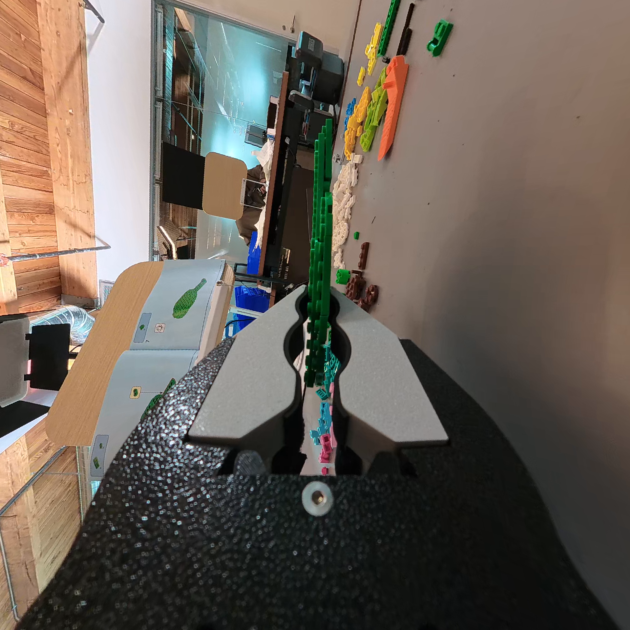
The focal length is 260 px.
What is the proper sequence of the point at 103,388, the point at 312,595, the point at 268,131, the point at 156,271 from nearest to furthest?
the point at 312,595, the point at 103,388, the point at 156,271, the point at 268,131

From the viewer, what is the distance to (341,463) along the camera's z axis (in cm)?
21.1

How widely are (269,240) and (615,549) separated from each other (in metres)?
1.821

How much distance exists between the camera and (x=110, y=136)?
318.0 cm

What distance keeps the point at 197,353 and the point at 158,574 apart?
0.416m

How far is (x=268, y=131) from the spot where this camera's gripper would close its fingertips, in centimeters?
211.2

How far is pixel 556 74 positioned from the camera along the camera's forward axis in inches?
3.44

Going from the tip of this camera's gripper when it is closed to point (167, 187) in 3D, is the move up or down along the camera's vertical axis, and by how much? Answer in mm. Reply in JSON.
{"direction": "up", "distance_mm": 668}

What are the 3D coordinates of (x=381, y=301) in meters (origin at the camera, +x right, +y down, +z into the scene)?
(0.049, -0.010, 0.193)

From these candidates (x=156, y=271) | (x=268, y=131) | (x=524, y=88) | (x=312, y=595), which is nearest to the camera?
(x=312, y=595)

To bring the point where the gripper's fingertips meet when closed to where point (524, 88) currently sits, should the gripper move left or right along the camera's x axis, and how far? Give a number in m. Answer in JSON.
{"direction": "right", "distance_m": 0.078}

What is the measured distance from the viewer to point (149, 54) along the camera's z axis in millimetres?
3019

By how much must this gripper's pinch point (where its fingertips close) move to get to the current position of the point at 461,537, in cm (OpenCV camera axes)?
(2.5, 5.3, -10.7)

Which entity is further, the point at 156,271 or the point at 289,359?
the point at 156,271

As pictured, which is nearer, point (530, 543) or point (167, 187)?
point (530, 543)

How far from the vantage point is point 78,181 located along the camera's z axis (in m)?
3.198

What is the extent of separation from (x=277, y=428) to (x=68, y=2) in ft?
16.066

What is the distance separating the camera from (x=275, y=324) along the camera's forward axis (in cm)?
10.2

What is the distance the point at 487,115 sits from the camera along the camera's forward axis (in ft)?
0.381

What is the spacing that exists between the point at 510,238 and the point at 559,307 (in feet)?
0.105

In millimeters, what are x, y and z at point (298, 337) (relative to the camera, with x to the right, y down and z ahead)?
(-7, 9, 106)

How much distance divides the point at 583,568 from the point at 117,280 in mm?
660

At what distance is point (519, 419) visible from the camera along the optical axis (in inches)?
3.29

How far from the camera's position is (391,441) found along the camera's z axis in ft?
0.207

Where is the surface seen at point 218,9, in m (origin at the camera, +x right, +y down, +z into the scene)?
(-1.077, -3.422, 2.956)

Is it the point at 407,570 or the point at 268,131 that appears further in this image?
the point at 268,131

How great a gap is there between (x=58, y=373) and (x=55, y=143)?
3.963 metres
